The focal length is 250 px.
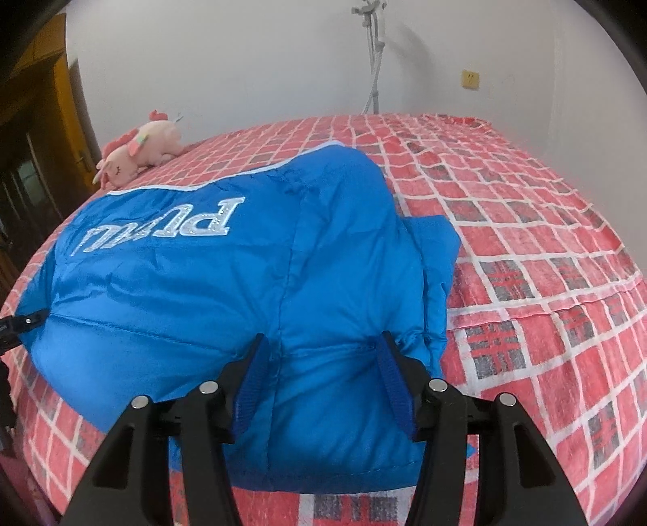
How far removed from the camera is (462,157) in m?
0.334

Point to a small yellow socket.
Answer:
(470,79)

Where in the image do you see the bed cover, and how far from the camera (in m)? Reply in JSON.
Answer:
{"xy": [525, 243], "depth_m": 0.182}

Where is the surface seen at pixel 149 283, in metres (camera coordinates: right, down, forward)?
(-0.106, 0.005, 0.124)

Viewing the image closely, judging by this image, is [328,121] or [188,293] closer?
[188,293]

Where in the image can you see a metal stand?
(374,53)

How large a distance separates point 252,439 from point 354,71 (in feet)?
3.943

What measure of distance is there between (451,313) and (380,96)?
3.620 feet

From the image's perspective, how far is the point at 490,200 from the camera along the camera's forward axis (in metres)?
0.237

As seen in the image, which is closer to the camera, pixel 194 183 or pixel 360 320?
pixel 360 320

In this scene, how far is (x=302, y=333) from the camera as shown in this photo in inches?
4.71

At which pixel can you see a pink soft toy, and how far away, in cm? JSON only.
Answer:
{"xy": [138, 150], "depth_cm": 48.7}

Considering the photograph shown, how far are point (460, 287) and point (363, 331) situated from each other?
8.9 cm

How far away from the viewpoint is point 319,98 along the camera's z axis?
0.915 meters

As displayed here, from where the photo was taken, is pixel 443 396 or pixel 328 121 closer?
pixel 443 396

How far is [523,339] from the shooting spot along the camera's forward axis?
121 mm

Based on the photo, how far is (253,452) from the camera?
3.31 inches

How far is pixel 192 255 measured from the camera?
13.4cm

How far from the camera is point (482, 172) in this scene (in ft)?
0.957

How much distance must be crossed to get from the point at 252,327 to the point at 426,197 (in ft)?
0.734

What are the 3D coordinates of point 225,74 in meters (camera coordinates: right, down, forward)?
(-0.465, -0.951, 0.821)
